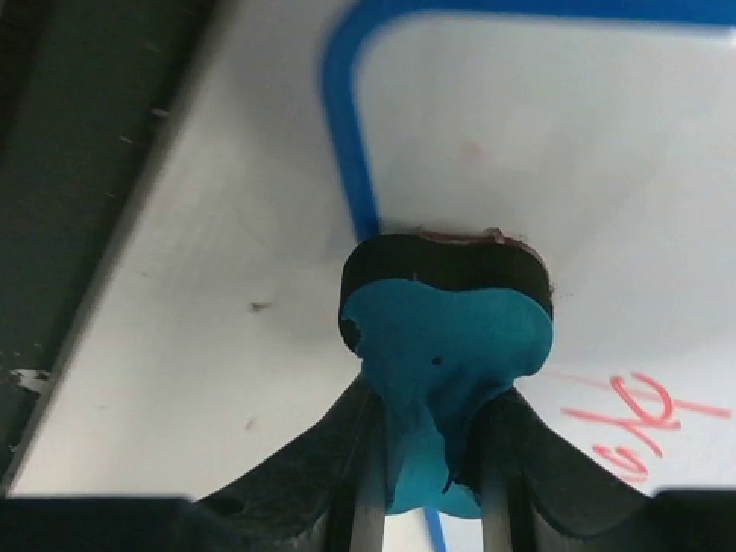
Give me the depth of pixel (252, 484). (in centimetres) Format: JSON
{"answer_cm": 8.4}
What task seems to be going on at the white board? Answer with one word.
erasing
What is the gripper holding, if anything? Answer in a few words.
a teal and black eraser
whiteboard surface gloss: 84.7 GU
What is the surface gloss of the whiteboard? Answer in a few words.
84.7 GU
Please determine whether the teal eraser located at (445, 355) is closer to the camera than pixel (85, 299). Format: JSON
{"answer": true}
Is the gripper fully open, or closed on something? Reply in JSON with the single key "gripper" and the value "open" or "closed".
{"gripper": "closed"}
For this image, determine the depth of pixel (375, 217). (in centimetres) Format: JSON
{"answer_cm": 17.2}
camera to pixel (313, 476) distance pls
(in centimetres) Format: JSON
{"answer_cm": 8.6}
